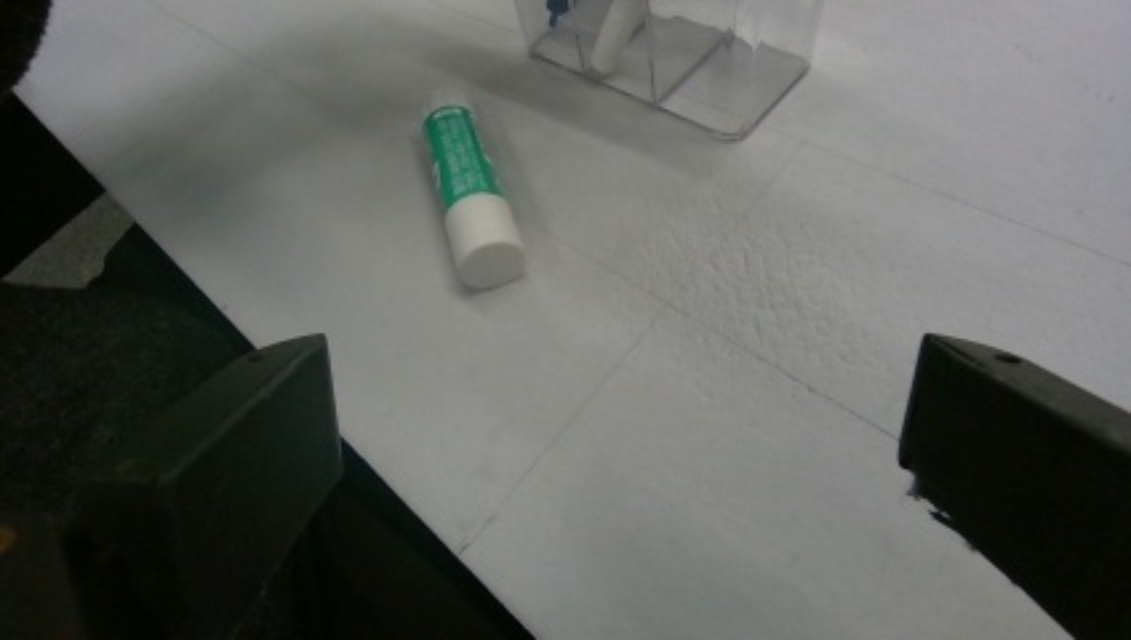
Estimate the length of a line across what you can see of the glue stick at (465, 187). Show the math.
Actual size ≈ 2.1 cm
Edges: (442, 195), (495, 178)
Apparent size = √((495 - 442)² + (195 - 178)²) = 56 px
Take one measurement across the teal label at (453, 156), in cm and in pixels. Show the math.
Actual size ≈ 2.0 cm
Edges: (433, 163), (481, 147)
Apparent size = √((481 - 433)² + (163 - 147)²) = 51 px
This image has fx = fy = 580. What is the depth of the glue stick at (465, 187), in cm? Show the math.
Depth = focal length × actual size / apparent size = 580 × 2.1 / 56 = 21.8 cm
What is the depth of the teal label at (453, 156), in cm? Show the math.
Depth = focal length × actual size / apparent size = 580 × 2.0 / 51 = 22.7 cm
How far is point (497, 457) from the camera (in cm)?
19.2
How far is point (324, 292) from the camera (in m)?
0.24
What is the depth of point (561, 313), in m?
0.21
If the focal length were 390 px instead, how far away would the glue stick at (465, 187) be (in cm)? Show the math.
Depth = focal length × actual size / apparent size = 390 × 2.1 / 56 = 14.6 cm
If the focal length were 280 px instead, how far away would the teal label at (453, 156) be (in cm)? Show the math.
Depth = focal length × actual size / apparent size = 280 × 2.0 / 51 = 11.0 cm
